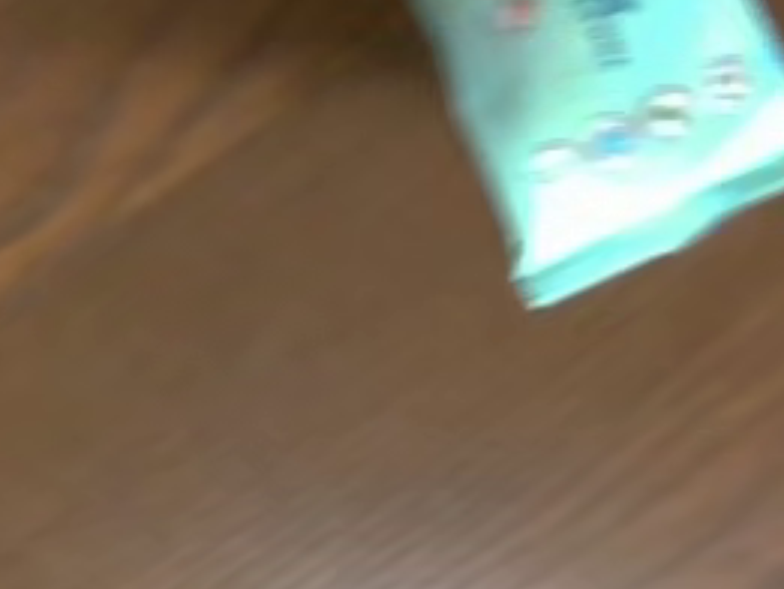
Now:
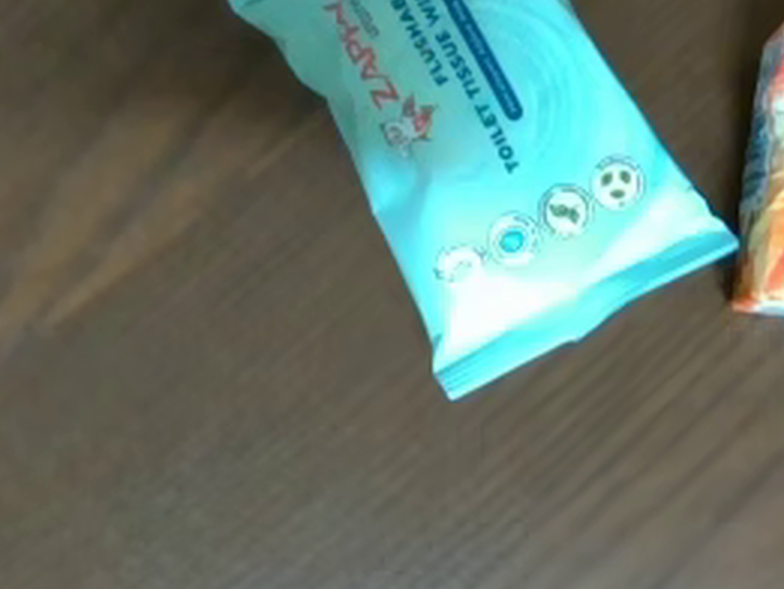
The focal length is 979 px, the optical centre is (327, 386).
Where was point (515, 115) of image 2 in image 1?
[623, 7]
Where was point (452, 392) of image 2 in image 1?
[533, 301]
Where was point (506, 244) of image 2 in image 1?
[604, 146]
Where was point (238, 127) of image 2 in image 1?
[322, 17]
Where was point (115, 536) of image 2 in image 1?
[179, 437]
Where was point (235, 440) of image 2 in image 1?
[306, 344]
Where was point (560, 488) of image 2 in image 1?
[641, 407]
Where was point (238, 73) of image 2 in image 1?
out of view
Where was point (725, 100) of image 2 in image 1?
out of view
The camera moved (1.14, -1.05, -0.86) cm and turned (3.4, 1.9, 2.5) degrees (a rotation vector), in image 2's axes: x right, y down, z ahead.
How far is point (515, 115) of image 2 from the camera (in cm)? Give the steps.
Match in image 1: (623, 7)
Lens distortion: small
Corrected for the turn = (623, 7) rotated by (-3.4, -1.9, -2.5) degrees = (567, 64)
Parallax in x = 567 - 515 = 52 px
Pixels from centre = 567 - 327 = 240 px
Depth = (focal length * move right - pixels from centre * move ahead) / parallax = (979 * 1.14 - 240 * (-0.86)) / 52 = (1116.06 - (-206.4)) / 52 = 1322.46 / 52 = 25.4 cm
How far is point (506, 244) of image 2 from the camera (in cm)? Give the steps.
Match in image 1: (604, 146)
Lens distortion: small
Corrected for the turn = (604, 146) rotated by (-3.4, -1.9, -2.5) degrees = (557, 198)
Parallax in x = 557 - 506 = 51 px
Pixels from centre = 557 - 327 = 230 px
Depth = (focal length * move right - pixels from centre * move ahead) / parallax = (979 * 1.14 - 230 * (-0.86)) / 51 = (1116.06 - (-197.8)) / 51 = 1313.86 / 51 = 25.8 cm
